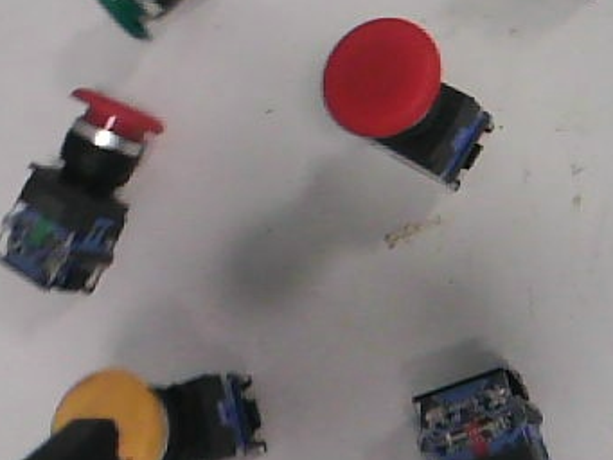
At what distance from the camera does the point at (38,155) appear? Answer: 401 mm
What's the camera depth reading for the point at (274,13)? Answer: 367 mm
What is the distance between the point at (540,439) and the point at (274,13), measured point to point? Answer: 200 mm
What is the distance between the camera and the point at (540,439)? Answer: 286 mm
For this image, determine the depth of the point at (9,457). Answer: 378 mm
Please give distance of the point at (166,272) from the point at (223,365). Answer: 46 mm
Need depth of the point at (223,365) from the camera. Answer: 348 mm
